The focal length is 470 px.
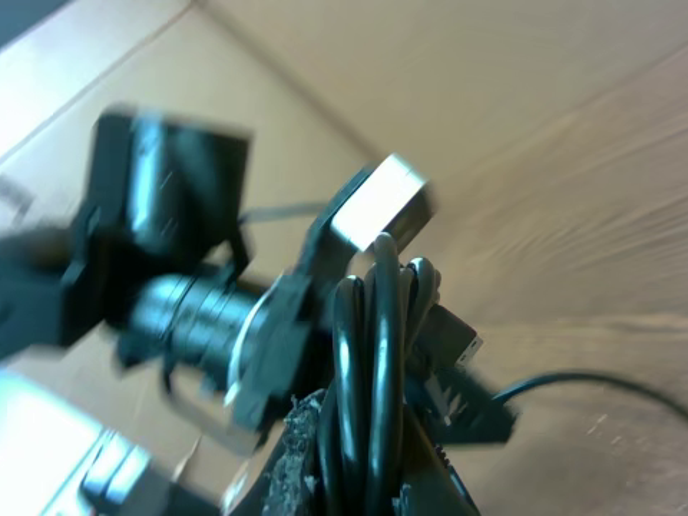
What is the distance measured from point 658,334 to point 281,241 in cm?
76.7

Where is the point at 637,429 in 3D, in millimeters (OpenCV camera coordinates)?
(184, 108, 280)

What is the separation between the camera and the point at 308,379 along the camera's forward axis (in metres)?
0.19

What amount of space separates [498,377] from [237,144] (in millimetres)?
330

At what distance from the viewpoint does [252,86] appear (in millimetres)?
1013

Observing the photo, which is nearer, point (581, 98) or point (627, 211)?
point (627, 211)

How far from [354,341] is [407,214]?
14.6 cm

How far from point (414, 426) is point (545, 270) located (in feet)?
1.44

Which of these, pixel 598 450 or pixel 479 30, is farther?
pixel 479 30

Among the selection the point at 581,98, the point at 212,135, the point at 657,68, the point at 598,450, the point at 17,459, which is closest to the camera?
the point at 212,135

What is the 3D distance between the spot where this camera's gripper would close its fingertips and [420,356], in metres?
0.11

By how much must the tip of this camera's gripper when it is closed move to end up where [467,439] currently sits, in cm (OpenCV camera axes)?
(4.6, 4.1, 9.6)

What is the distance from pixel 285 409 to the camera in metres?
0.18

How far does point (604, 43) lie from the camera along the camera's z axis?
55.8 cm

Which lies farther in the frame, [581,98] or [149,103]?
[149,103]

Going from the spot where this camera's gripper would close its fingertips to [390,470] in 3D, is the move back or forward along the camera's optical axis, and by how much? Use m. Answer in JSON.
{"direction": "back", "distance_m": 0.029}

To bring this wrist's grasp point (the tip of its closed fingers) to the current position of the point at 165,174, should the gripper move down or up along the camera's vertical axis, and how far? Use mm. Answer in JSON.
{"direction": "up", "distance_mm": 72}

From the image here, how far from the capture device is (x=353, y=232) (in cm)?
21.3

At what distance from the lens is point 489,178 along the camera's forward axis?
77.4 cm

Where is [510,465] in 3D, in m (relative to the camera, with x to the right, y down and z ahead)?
(0.129, 0.160, 0.352)

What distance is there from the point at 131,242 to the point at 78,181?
74.8 cm

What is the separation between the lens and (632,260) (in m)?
0.37

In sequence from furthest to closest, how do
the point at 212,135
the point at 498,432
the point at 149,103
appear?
the point at 149,103 > the point at 212,135 > the point at 498,432

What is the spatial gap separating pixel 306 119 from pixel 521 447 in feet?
2.82

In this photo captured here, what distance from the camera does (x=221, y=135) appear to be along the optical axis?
8.51 inches

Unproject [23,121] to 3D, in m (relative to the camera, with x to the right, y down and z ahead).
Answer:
(-0.568, -0.243, 0.851)

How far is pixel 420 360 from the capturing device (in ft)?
0.66
